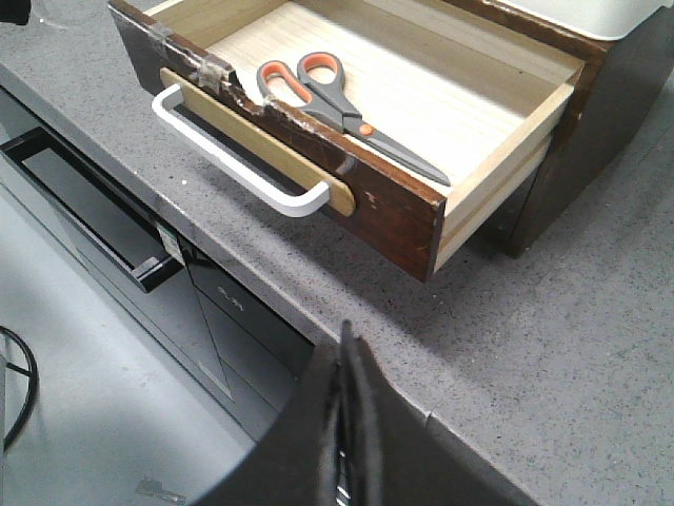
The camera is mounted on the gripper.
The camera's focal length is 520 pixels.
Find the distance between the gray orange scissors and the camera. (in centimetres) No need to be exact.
about 42 cm
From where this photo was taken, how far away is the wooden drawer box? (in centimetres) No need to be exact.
about 42 cm
